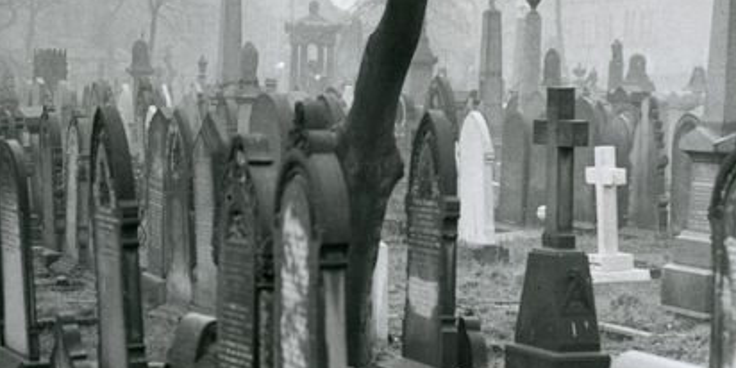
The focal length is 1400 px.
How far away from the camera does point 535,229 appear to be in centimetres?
1835

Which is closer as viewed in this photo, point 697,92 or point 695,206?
point 695,206

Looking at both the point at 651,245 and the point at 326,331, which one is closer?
the point at 326,331

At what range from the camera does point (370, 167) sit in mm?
10017

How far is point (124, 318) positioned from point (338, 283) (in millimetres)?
2174

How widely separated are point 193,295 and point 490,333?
2.38 meters

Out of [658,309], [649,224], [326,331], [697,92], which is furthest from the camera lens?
[697,92]

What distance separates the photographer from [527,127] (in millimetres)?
18738

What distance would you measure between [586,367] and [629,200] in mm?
9851

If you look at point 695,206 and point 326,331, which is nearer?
point 326,331

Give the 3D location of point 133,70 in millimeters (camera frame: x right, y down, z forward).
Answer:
(-5651, -2726, 33433)

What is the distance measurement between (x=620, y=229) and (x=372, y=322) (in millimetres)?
8454

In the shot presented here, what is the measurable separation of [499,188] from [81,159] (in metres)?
7.32

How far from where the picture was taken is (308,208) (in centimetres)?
607

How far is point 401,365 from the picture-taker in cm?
909

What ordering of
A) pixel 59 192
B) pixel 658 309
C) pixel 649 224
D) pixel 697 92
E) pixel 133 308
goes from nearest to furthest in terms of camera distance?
1. pixel 133 308
2. pixel 658 309
3. pixel 59 192
4. pixel 649 224
5. pixel 697 92

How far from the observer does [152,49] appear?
63812 millimetres

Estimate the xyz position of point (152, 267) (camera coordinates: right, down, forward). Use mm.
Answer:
(-1993, 773, 12944)

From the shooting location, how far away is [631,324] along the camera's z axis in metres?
11.8

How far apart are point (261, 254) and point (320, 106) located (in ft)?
2.44

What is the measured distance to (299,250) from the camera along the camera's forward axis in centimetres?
613

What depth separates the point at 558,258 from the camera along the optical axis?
364 inches

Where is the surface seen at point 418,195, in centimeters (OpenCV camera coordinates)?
(34, 8, 942)
